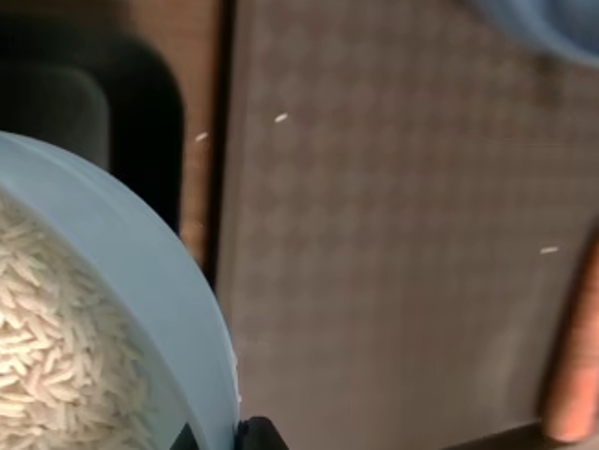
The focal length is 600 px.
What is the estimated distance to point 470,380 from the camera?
33.8cm

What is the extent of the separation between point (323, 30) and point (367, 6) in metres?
0.025

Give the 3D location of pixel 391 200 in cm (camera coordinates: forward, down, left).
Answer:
(28.1, -1.1, -4.1)

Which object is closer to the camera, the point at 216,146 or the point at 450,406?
the point at 216,146

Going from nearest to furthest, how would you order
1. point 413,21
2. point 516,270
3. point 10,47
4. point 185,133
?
1. point 10,47
2. point 185,133
3. point 413,21
4. point 516,270

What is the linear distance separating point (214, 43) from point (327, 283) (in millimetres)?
113

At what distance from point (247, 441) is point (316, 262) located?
0.596ft

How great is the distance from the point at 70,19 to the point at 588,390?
0.336m

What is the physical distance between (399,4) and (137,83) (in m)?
0.123

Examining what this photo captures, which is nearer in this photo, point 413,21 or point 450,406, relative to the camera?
point 413,21

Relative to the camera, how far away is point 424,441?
32.6cm

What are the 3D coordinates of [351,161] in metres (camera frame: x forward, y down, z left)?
(0.263, -0.027, -0.021)

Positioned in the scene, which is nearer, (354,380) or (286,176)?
(286,176)

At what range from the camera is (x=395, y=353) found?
0.300 metres

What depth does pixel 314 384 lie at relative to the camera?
0.896 feet

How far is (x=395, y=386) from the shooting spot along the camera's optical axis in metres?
0.304

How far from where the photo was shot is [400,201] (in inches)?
11.18

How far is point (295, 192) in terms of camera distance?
249 mm

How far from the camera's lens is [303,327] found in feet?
0.864

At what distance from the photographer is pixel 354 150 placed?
0.263 m

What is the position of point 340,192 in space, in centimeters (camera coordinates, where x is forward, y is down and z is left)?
(26.2, -1.4, -1.6)

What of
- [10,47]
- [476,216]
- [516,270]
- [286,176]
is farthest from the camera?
[516,270]

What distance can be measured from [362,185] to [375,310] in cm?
6.1
